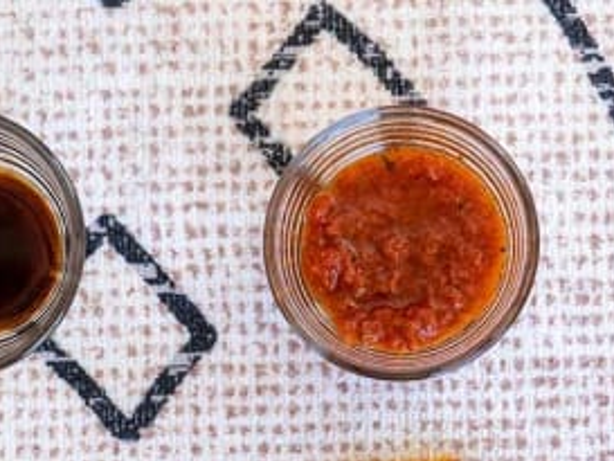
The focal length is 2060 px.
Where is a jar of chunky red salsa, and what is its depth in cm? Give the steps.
Pixel: (401, 241)
Opposite edges: (277, 300), (525, 185)
Apparent span = √((525 - 277)² + (300 - 185)²) = 273 px
True span ≈ 6.9 cm
Distance from the camera = focal length × true span / apparent span = 2060 × 6.9 / 273 = 52.1 cm
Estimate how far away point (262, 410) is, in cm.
53.9
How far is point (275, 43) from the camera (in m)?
0.539
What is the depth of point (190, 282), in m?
0.538
